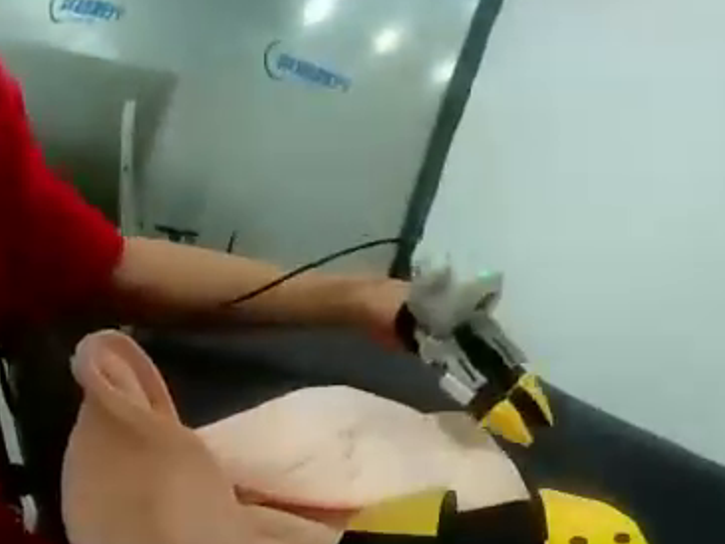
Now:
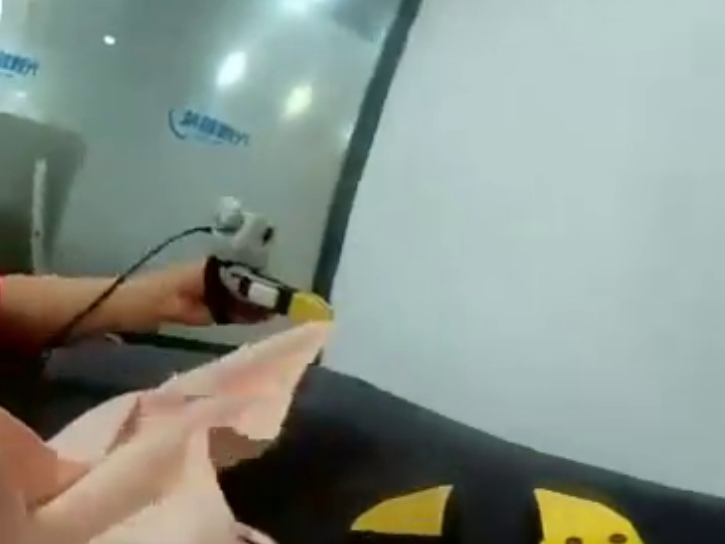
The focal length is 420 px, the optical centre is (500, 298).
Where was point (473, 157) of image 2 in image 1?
[571, 120]
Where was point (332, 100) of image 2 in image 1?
[427, 44]
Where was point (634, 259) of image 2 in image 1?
[718, 243]
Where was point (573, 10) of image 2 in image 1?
out of view
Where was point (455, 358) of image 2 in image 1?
[537, 311]
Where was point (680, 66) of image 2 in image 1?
out of view
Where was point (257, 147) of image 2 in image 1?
[355, 91]
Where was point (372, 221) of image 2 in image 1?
[464, 168]
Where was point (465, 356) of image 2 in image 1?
[547, 310]
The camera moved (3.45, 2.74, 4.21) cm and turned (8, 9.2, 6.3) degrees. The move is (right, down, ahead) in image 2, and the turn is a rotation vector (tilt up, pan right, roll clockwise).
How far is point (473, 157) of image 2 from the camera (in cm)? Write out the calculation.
In image 1: (571, 120)
Lens distortion: too large to triangulate
Depth ≈ 86.6 cm
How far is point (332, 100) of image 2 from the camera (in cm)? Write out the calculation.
In image 1: (427, 44)
Lens distortion: too large to triangulate
Depth ≈ 104.4 cm
